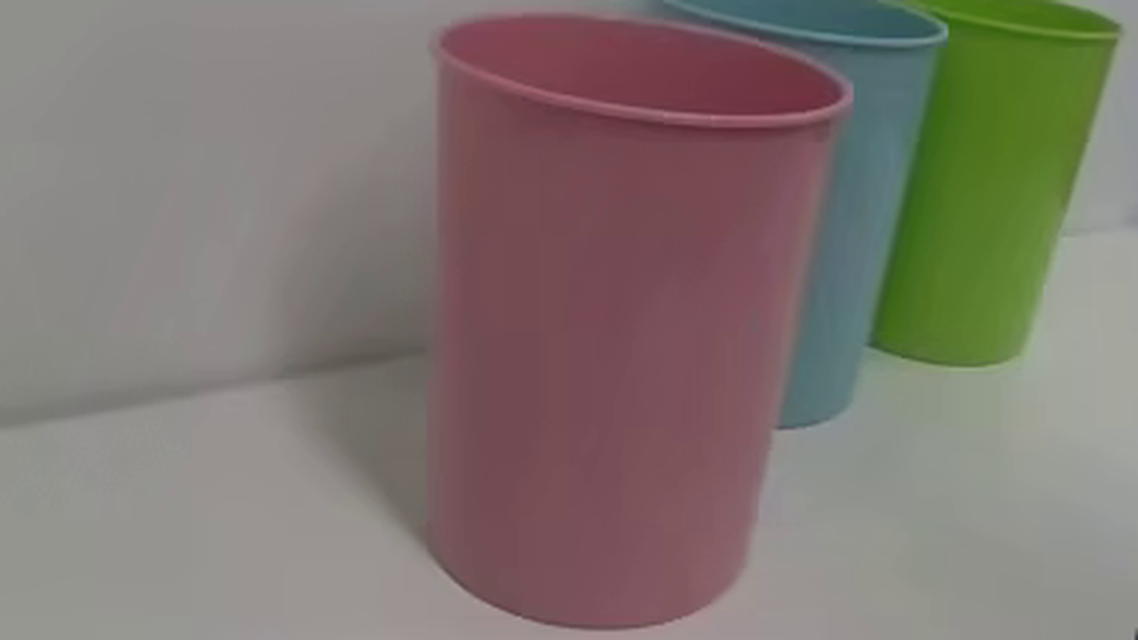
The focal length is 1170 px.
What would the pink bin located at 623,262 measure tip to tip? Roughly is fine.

~27 centimeters

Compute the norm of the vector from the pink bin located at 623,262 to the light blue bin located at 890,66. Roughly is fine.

~23 centimeters

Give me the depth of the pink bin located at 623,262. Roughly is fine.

~41 centimeters

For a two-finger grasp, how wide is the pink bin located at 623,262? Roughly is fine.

~14 centimeters

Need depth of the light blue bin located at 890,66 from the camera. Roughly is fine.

~58 centimeters

